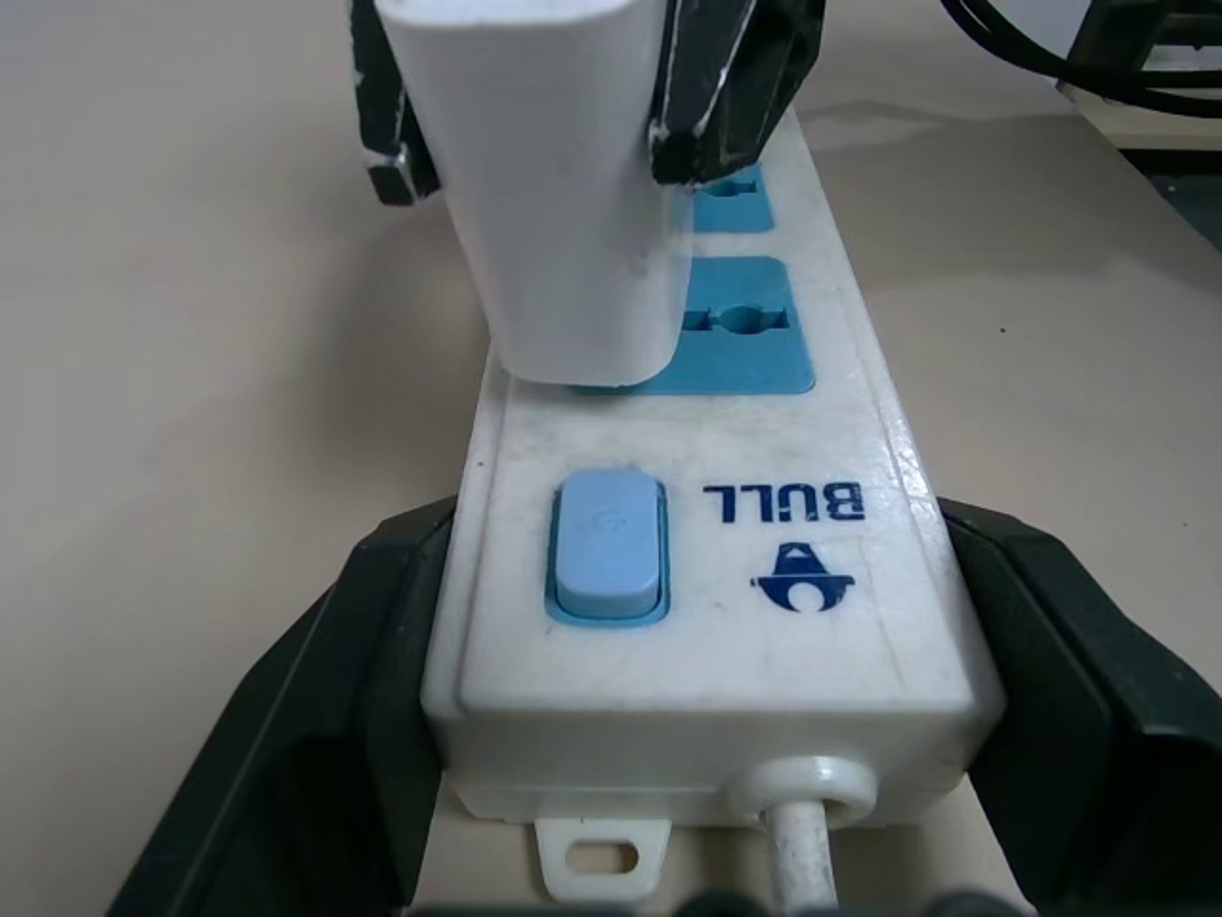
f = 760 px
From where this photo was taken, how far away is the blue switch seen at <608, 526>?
roughly 8.3 centimeters
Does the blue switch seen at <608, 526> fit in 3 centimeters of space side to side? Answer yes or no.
yes
